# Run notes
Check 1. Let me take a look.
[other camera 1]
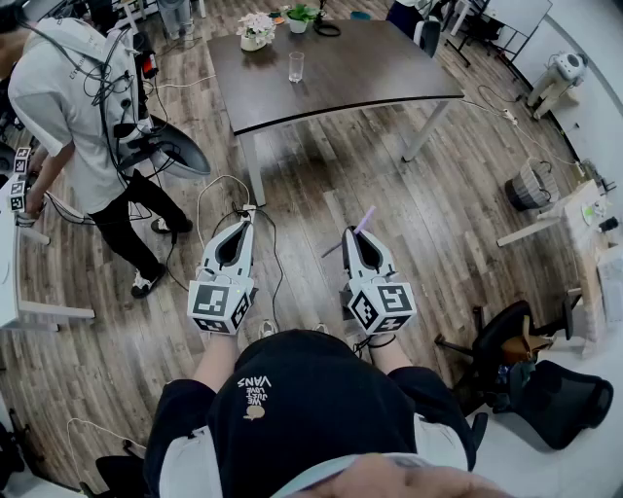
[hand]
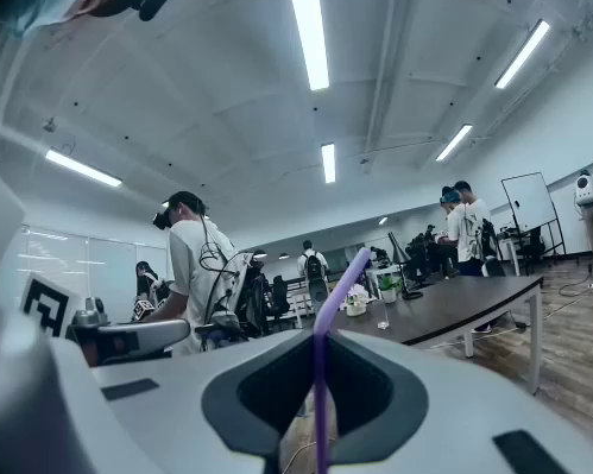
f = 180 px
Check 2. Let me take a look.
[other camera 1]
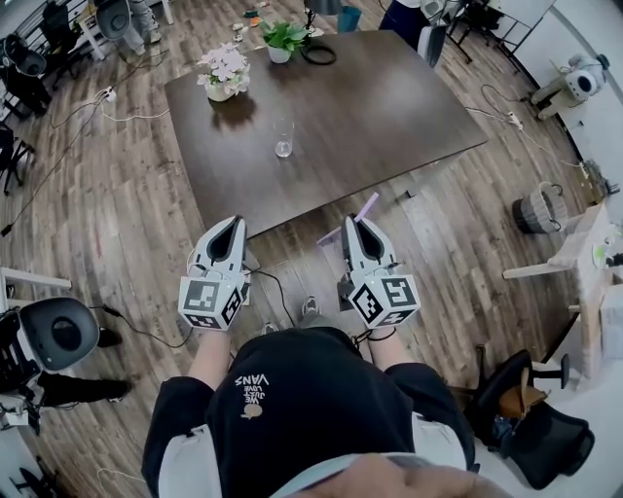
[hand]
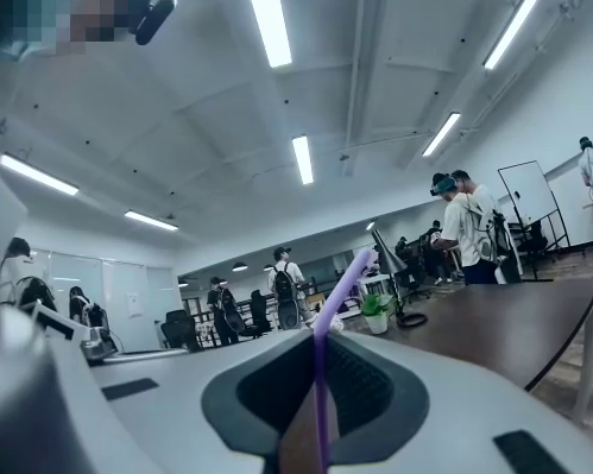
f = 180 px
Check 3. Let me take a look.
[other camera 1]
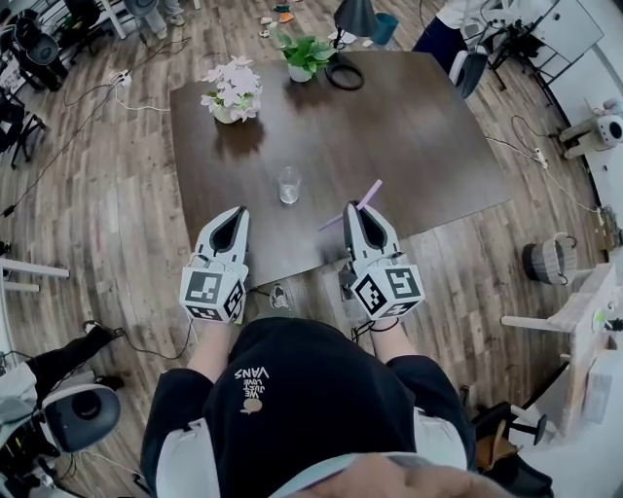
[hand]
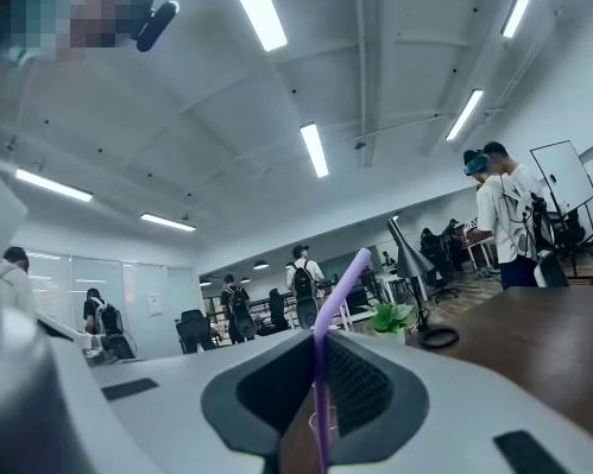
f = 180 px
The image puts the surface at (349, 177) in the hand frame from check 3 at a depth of 3.9 metres.
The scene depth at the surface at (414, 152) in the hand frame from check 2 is 3.3 metres.
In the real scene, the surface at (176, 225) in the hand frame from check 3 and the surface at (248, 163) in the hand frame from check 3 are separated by 1.9 metres, point to point.
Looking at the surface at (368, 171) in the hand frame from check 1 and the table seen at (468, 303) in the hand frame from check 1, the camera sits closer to the table seen at (468, 303) in the hand frame from check 1.
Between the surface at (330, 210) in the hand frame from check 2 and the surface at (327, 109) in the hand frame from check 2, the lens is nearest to the surface at (327, 109) in the hand frame from check 2.
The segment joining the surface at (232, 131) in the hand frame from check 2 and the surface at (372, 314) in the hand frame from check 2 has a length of 3.2 metres.
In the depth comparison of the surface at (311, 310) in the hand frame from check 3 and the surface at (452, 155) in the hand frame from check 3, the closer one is the surface at (311, 310) in the hand frame from check 3.
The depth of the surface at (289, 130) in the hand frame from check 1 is 3.1 metres.
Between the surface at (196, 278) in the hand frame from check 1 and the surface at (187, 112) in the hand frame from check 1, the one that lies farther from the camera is the surface at (187, 112) in the hand frame from check 1.
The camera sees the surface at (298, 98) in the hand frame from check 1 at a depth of 2.4 metres.
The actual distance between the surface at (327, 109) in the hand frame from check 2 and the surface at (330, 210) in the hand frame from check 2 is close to 2.2 metres.
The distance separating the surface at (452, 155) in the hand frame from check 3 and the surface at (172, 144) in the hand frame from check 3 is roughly 5.8 metres.
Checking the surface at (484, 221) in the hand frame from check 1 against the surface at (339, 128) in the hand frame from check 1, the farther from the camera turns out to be the surface at (339, 128) in the hand frame from check 1.
